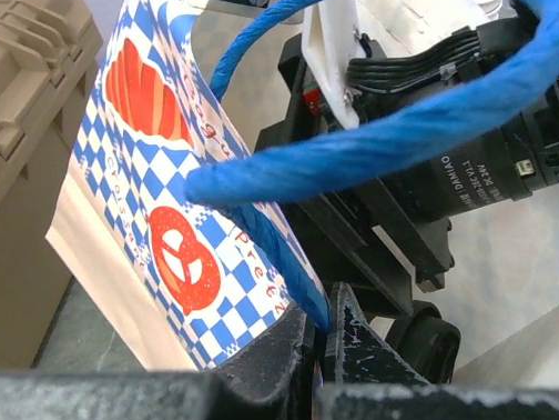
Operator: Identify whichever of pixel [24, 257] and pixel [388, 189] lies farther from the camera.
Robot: pixel [24, 257]
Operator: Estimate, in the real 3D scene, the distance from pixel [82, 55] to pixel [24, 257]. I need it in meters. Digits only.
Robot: 0.20
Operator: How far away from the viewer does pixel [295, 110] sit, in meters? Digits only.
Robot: 0.16
